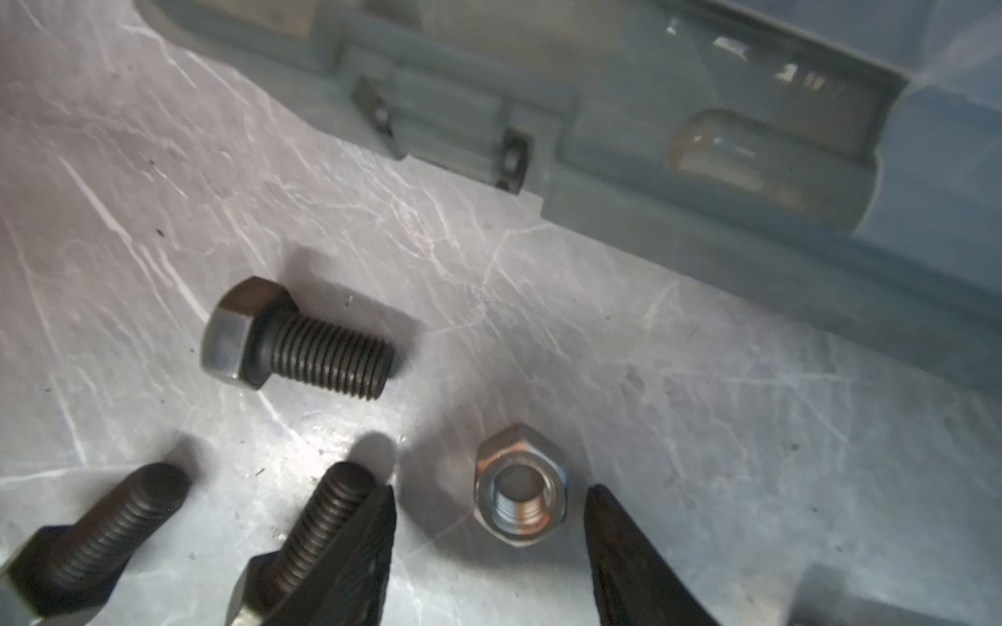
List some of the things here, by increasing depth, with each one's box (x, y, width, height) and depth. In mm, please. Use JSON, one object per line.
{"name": "silver hex nut", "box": [200, 276, 99, 114], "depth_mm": 80}
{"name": "dark metal bolt", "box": [201, 277, 193, 122], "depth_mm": 82}
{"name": "dark metal bolt", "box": [39, 463, 151, 130], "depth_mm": 91}
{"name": "dark metal bolt", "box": [260, 462, 116, 146], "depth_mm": 91}
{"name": "silver hex nut", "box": [474, 424, 94, 123], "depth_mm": 100}

